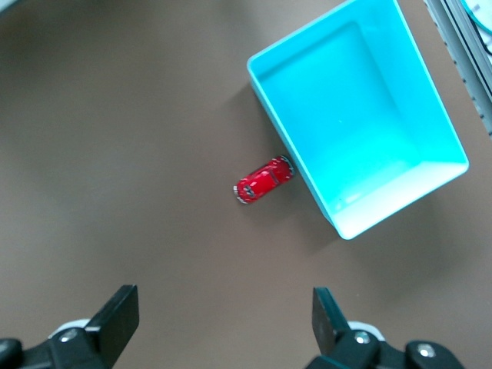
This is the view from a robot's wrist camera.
- Is the red beetle toy small enough across to fit a 0.02 metres opening?
- No.
- How long is it, the red beetle toy? Tell me briefly.
- Best guess, 0.117 metres.
- Measure the straight-line distance from the red beetle toy at (263, 180) to the blue box at (361, 116). Tell me briefly.
- About 0.225 metres apart.
